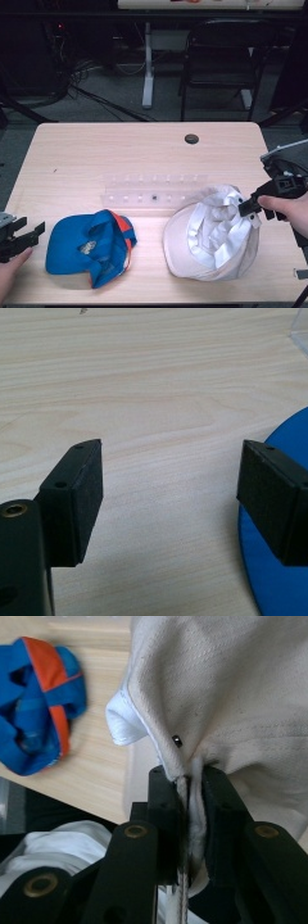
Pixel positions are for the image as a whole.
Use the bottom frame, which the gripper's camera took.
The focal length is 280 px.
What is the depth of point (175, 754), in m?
0.09
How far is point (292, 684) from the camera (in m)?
0.12
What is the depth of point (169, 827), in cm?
7.8
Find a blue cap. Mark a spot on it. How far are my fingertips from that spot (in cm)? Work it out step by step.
Where the fingertips would meet: at (182, 786), depth ≈ 11.2 cm
Blue cap: at (26, 703), depth ≈ 37.5 cm
Forward = object depth − fingertip depth = 37.5 − 11.2 = 26.3 cm
Right of the fingertips ≈ -18.9 cm
Down from the fingertips ≈ -9.5 cm
Straight-line distance = √(forward² + right² + down²) = √(26.3² + (-18.9)² + (-9.5)²) = 33.8 cm
